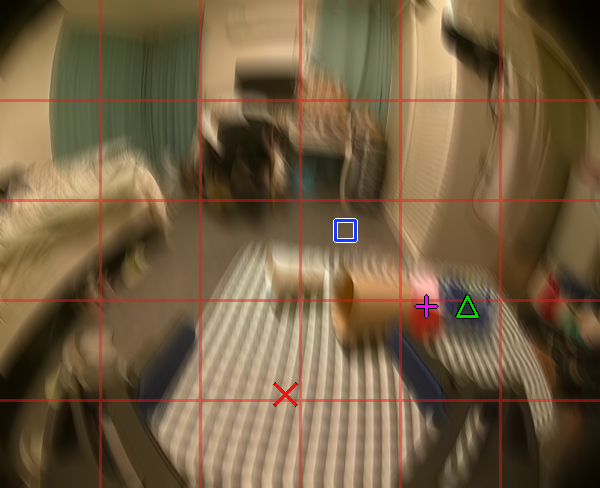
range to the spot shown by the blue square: 1773 millimeters.
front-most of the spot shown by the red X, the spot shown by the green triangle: The spot shown by the red X.
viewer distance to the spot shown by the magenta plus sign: 268 millimeters.
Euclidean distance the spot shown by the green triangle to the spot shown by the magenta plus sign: 84 millimeters.
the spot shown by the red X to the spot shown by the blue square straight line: 1647 millimeters.
